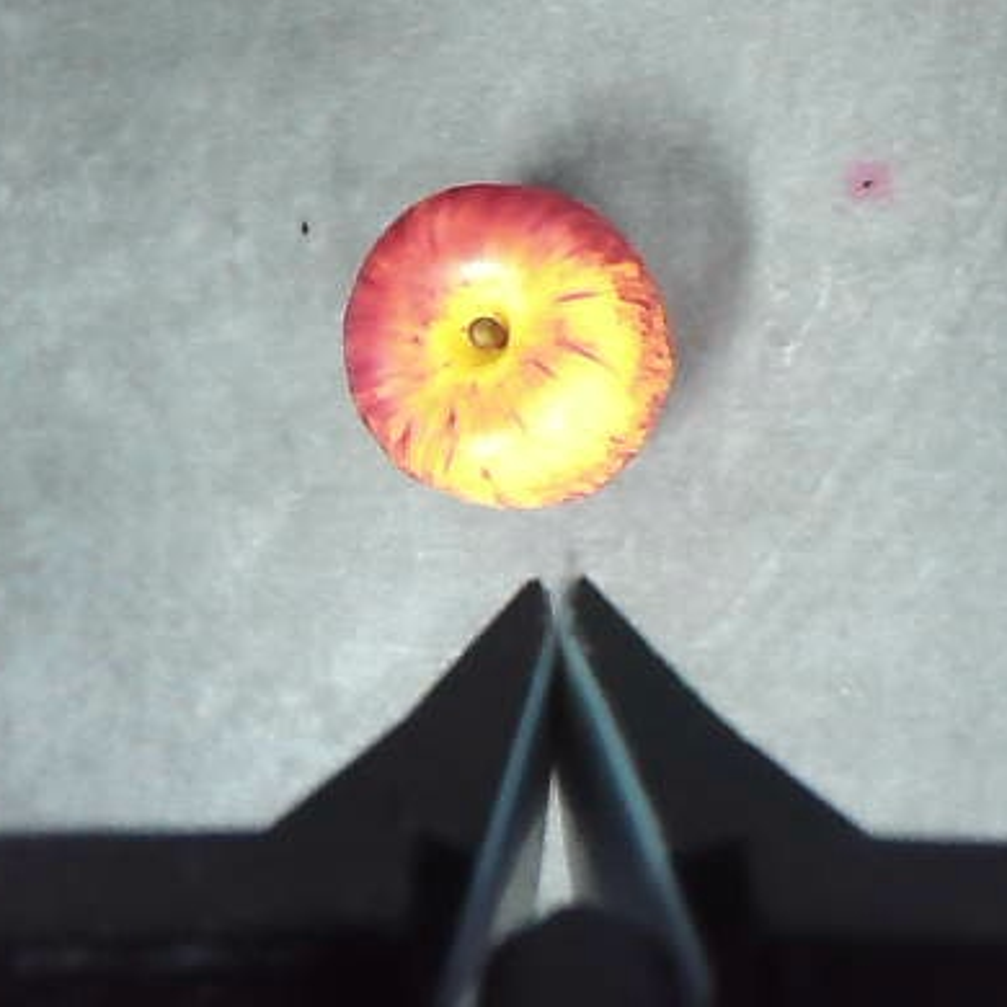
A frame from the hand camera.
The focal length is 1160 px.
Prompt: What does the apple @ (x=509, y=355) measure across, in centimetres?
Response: Probably around 7.3 centimetres.

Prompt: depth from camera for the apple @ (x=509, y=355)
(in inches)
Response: Close to 9.9 inches.

